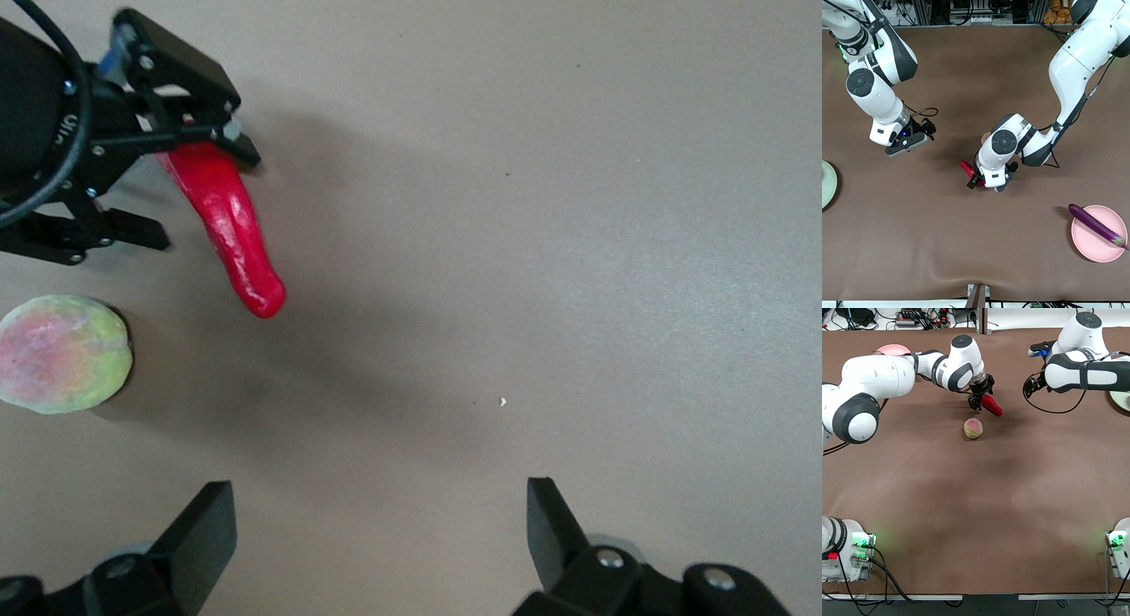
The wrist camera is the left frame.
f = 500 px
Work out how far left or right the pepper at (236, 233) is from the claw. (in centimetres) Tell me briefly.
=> The side offset from the fingertips to the pepper at (236, 233) works out to 9.7cm left.
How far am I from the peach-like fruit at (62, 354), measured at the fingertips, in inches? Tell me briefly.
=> The gap from the gripper tips to the peach-like fruit at (62, 354) is around 9.6in.
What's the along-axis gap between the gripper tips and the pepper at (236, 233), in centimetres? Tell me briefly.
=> The approach depth from the fingertips to the pepper at (236, 233) is about 15.3cm.
